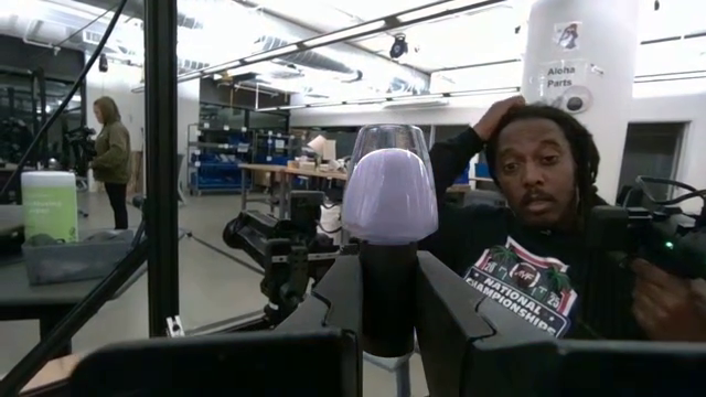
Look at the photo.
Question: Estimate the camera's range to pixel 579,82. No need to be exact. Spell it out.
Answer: two hundred thirty-seven centimetres

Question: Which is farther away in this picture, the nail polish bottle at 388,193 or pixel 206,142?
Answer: pixel 206,142

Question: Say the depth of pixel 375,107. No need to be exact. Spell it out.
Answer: five hundred thirty-one centimetres

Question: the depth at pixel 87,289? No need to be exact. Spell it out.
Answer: seventy-four centimetres

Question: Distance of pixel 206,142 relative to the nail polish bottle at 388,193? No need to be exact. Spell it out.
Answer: five hundred sixty-nine centimetres

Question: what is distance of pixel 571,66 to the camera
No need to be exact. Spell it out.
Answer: two hundred thirty-eight centimetres

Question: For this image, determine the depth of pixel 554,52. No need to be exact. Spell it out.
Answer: two hundred forty-four centimetres

